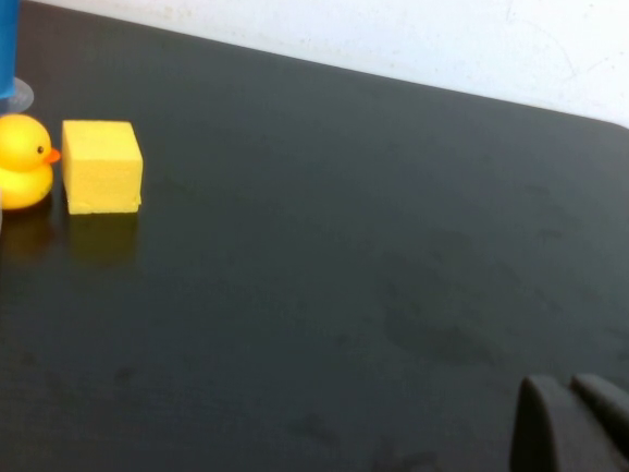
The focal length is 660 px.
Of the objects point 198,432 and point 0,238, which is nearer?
point 198,432

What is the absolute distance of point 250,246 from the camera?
431 mm

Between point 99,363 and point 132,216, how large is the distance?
11.9 centimetres

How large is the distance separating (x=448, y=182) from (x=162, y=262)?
268 millimetres

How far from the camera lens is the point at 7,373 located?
1.041ft

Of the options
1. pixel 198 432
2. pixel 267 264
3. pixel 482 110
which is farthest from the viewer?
pixel 482 110

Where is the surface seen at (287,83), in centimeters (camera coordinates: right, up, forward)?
(-2.5, 14.0, 60.9)

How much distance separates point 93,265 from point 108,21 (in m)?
0.306

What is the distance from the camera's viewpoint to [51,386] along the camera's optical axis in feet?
1.044

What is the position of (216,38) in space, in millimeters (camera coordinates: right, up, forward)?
(-100, 199, 671)

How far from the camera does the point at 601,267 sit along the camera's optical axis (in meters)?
0.531

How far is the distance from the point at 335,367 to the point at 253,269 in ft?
0.279

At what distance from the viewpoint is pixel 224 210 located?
0.451 metres

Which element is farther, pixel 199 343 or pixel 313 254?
pixel 313 254

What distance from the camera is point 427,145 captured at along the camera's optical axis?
597 mm

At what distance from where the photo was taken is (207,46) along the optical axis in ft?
2.019

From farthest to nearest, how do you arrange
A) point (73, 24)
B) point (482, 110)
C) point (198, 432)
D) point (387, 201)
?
point (482, 110), point (73, 24), point (387, 201), point (198, 432)

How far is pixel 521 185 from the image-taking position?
59.1 cm

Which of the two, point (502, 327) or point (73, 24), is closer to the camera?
point (502, 327)

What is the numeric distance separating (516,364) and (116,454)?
0.813 ft

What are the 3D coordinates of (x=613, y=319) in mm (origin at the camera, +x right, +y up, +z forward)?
(215, -61, 483)

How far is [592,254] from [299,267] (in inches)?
10.20

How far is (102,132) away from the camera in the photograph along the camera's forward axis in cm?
41.8
